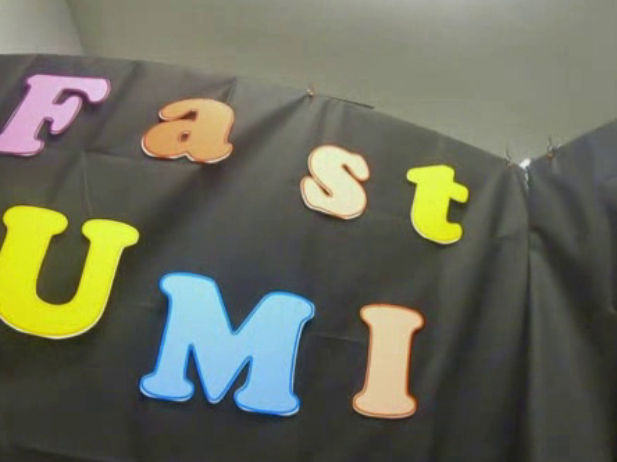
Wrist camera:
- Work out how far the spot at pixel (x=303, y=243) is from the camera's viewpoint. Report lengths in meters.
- Looks like 1.07 meters.
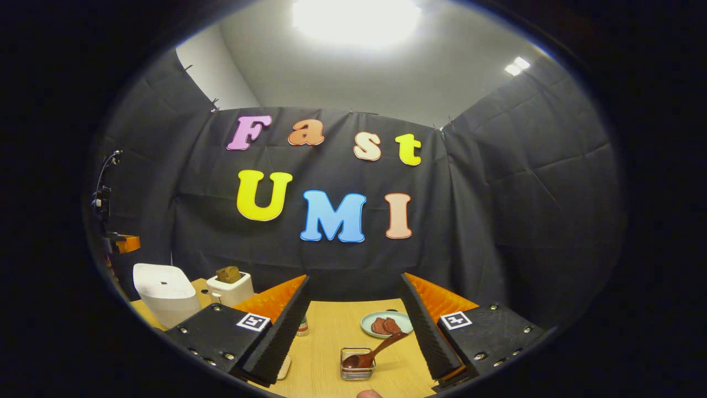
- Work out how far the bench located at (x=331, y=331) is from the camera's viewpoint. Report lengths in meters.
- Looks like 0.46 meters.
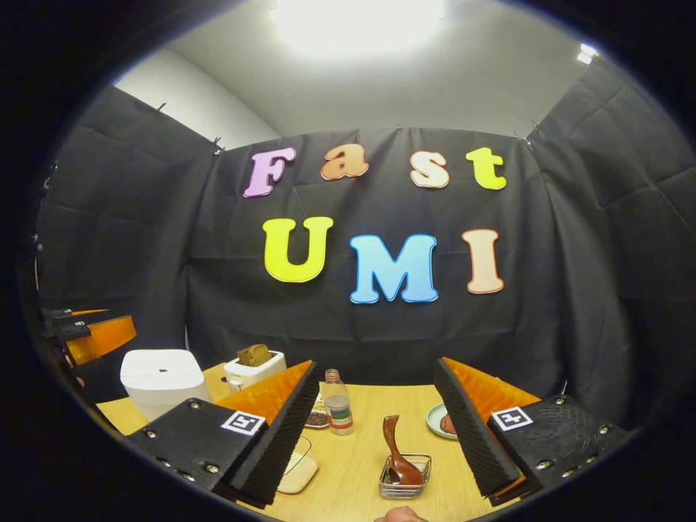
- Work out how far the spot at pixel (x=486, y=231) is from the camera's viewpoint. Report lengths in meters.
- Looks like 0.86 meters.
